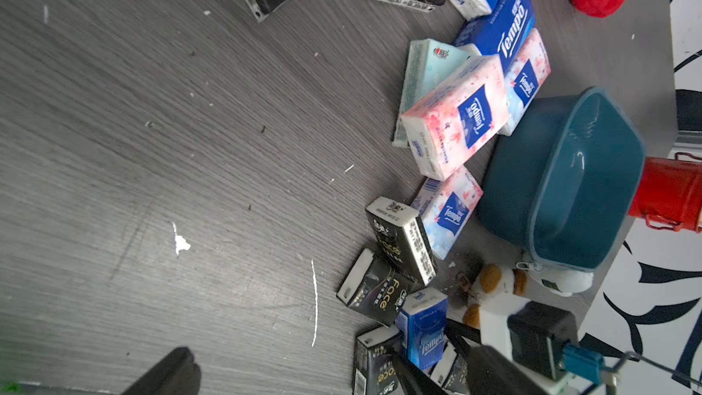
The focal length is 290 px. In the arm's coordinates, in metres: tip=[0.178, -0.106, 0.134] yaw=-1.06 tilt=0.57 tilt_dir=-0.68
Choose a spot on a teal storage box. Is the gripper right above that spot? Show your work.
Teal storage box: at (566, 169)
Where the gripper would land: (234, 238)
Offset right in the picture ~ 0.436 m
Offset up in the picture ~ 0.008 m
Picture right, in the arm's axes = (cos(yaw), sin(yaw)) = (cos(-1.06), sin(-1.06)) = (0.489, -0.872)
Picture up, in the arm's axes = (-sin(yaw), cos(yaw)) = (0.872, 0.489)
Move = offset right * picture right + offset up * picture up = 0.436 * (0.489, -0.872) + 0.008 * (0.872, 0.489) = (0.220, -0.376) m
Goal = tip + move = (0.178, -0.106) + (0.220, -0.376) = (0.398, -0.482) m
Length of the move = sqrt(0.220**2 + (-0.376)**2) = 0.436 m
Lined up (within 0.02 m)? 0.436 >= 0.02, so no
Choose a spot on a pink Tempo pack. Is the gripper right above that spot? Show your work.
Pink Tempo pack: at (462, 113)
Where the gripper would land: (234, 238)
Offset right in the picture ~ 0.141 m
Offset up in the picture ~ 0.075 m
Picture right, in the arm's axes = (cos(yaw), sin(yaw)) = (cos(-1.06), sin(-1.06)) = (0.489, -0.872)
Picture up, in the arm's axes = (-sin(yaw), cos(yaw)) = (0.872, 0.489)
Move = offset right * picture right + offset up * picture up = 0.141 * (0.489, -0.872) + 0.075 * (0.872, 0.489) = (0.134, -0.086) m
Goal = tip + move = (0.178, -0.106) + (0.134, -0.086) = (0.312, -0.192) m
Length of the move = sqrt(0.134**2 + (-0.086)**2) = 0.159 m
Lined up (within 0.02 m)? 0.159 >= 0.02, so no
